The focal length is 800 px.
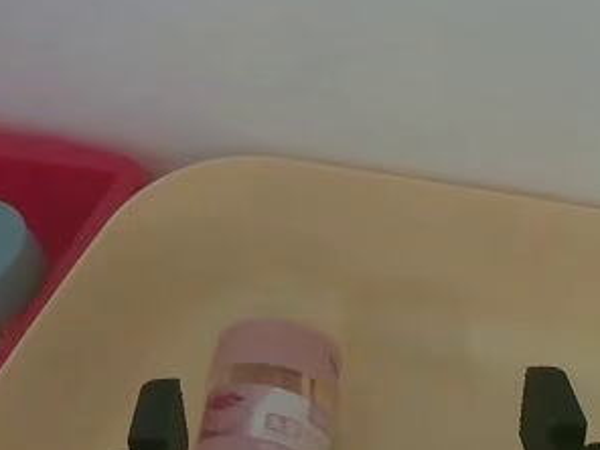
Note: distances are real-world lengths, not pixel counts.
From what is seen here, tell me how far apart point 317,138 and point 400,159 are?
0.036m

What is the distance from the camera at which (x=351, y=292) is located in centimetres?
34.3

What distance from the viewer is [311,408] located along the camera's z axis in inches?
11.05

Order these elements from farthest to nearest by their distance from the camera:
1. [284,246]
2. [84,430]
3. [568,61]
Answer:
[284,246], [84,430], [568,61]

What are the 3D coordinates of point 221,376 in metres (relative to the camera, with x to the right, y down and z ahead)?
(-0.028, 0.055, 0.289)

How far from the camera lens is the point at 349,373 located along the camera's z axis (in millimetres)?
330

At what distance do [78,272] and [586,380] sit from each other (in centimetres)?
20.0

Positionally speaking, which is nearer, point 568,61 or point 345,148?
point 568,61

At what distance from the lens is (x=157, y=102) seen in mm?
343

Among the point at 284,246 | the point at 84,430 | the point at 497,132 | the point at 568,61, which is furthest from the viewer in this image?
the point at 284,246

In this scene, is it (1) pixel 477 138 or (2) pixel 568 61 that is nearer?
(2) pixel 568 61

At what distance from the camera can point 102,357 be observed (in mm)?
313

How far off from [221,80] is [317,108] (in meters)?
0.041

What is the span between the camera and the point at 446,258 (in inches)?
12.33

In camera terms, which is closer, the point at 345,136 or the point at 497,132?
the point at 497,132

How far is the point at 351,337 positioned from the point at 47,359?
12.5 cm

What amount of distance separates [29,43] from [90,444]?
17.1cm

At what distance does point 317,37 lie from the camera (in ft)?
0.933

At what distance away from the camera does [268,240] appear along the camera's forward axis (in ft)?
1.115

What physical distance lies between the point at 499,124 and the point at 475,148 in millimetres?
15

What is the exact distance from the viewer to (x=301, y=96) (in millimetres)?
309

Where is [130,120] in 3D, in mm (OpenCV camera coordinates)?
(-75, -46, 357)

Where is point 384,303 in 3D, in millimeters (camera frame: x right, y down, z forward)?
(36, 34, 340)
